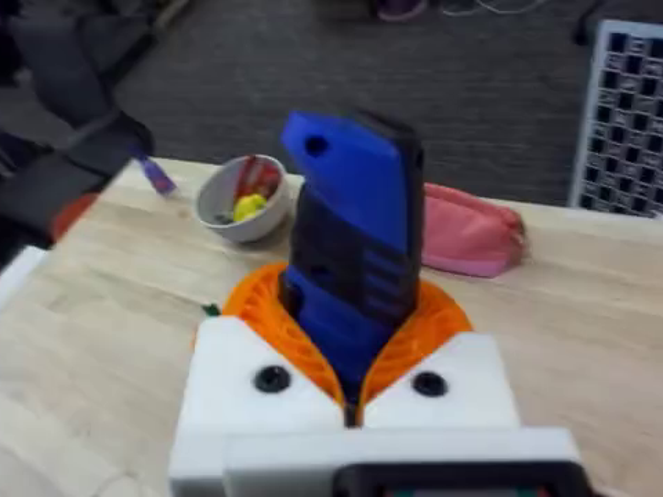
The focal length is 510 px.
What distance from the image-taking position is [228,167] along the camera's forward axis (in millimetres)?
810

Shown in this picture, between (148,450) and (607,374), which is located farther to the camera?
(148,450)

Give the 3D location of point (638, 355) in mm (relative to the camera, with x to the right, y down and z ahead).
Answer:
(305, 106, 498)

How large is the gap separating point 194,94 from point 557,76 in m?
2.077

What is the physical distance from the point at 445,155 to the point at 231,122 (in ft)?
4.181

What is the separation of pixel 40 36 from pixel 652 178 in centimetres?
193.3

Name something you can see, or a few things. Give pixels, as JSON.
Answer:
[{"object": "screwdriver", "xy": [354, 249]}]

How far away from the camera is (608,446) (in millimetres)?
456

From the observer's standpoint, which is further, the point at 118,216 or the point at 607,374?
the point at 118,216

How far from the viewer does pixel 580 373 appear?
0.505 m

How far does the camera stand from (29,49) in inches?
65.88

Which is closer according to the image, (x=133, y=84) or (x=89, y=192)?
(x=89, y=192)

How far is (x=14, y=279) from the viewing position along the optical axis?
1125 mm

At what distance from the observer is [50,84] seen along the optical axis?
5.582ft

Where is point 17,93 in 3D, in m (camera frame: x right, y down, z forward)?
(-2.101, -1.042, 3.395)

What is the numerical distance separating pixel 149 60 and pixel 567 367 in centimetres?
384.5

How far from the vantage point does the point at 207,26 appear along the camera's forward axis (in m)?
3.780

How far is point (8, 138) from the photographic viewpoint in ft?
5.984
